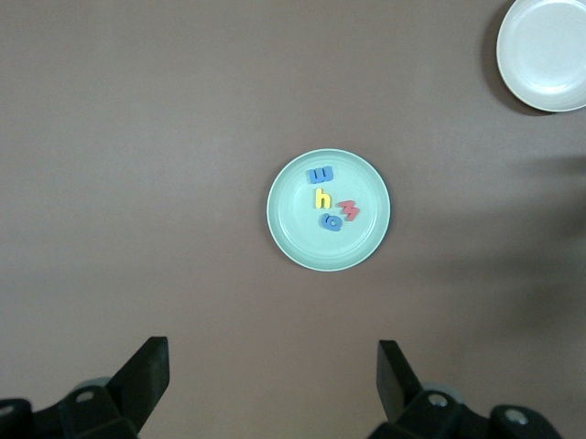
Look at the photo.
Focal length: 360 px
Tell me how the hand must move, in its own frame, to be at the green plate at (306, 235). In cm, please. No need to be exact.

I'd say 3 cm to the right, 0 cm up and 44 cm forward.

